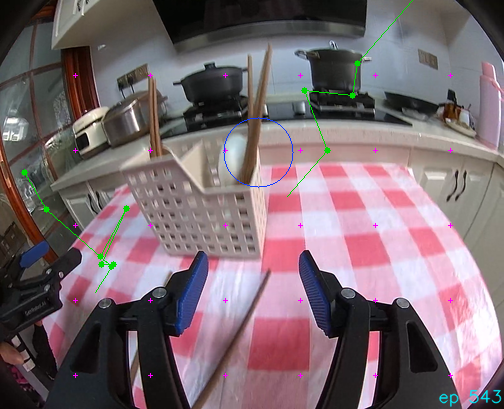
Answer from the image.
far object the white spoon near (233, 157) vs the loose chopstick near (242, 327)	the white spoon
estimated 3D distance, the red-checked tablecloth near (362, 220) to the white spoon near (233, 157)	21.1 cm
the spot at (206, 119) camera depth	60.9 cm
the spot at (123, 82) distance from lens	81.3 cm
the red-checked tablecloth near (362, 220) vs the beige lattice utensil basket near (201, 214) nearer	the beige lattice utensil basket
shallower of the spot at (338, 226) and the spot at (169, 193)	the spot at (169, 193)
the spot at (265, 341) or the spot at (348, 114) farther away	the spot at (348, 114)
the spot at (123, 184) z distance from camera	55.3 cm
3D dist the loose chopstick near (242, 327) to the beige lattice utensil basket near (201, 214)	12.6 cm
